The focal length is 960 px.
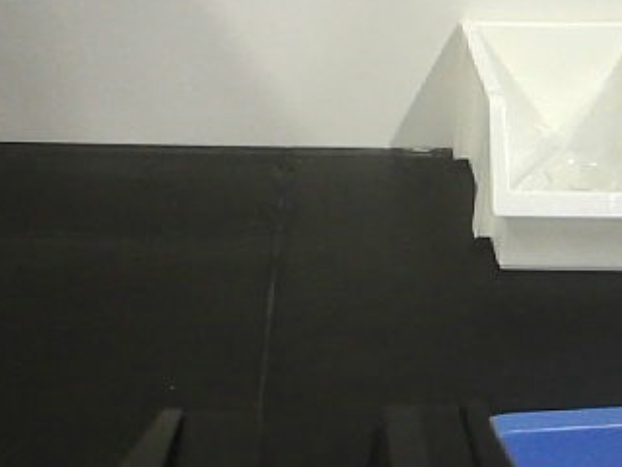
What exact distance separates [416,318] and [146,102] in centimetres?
33.0

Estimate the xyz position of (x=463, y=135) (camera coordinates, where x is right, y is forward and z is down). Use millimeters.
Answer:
(125, 789, -81)

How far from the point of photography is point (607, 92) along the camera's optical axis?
2.527 ft

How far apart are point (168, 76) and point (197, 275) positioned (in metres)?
0.220

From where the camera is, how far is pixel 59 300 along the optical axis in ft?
1.999

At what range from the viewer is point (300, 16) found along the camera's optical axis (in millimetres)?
766

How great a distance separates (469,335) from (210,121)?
33.2 centimetres

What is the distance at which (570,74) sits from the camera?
2.556 ft

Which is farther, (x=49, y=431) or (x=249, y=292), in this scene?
(x=249, y=292)

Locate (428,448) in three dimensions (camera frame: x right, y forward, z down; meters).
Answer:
(0.012, 0.102, 0.023)

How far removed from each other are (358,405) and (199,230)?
22.4cm

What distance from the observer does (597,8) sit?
76.7 cm

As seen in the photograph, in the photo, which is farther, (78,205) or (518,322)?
(78,205)

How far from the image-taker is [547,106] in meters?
0.789

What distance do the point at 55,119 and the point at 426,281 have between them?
1.178 feet

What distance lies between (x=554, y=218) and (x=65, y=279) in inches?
12.58

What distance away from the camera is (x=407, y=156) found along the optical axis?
80.9cm

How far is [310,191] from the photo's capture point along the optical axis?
0.748 metres

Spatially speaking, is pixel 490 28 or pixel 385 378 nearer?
pixel 385 378

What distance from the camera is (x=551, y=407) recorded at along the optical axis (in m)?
0.519

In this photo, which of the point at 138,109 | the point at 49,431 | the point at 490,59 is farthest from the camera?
the point at 138,109

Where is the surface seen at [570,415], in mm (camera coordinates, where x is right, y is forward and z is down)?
(126, 467, 88)

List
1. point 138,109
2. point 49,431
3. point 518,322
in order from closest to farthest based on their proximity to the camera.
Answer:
point 49,431, point 518,322, point 138,109
